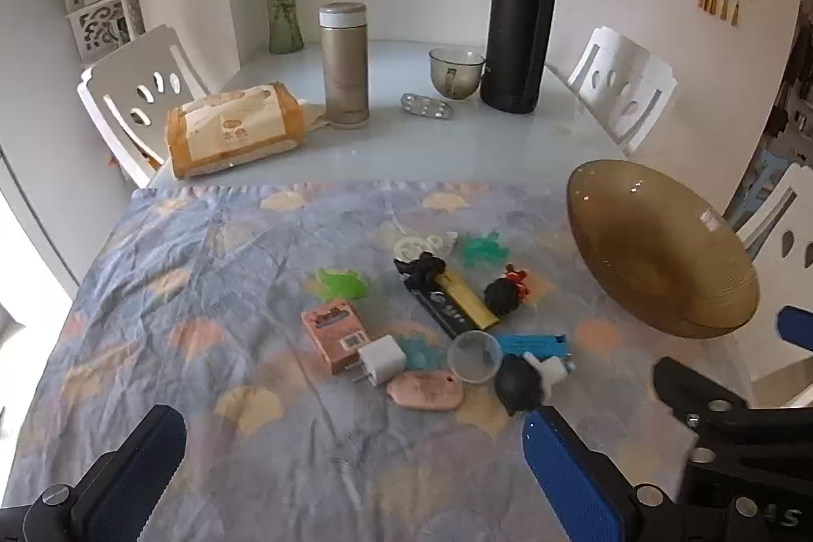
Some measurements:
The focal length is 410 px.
Tell me which of the pill blister at (x=426, y=106) and the tissue pack at (x=233, y=129) is more distant from the lens.

Of the pill blister at (x=426, y=106) and the tissue pack at (x=233, y=129), the camera is farther from the pill blister.

Determine whether the patterned cloth at (x=290, y=477) or the pink box at (x=332, y=334) is closer to the camera.

The nearer to the camera, of the patterned cloth at (x=290, y=477) and the pink box at (x=332, y=334), is the patterned cloth.

Estimate the distance from the camera to the pink oval tag at (x=424, y=393). No need to be exact.

The pink oval tag at (x=424, y=393) sits 301 mm from the camera.

Which is the more distant of the tall black flask at (x=519, y=10) and the black-headed figurine at (x=519, y=389)?

Of the pair the tall black flask at (x=519, y=10) and the black-headed figurine at (x=519, y=389), the one farther out is the tall black flask.

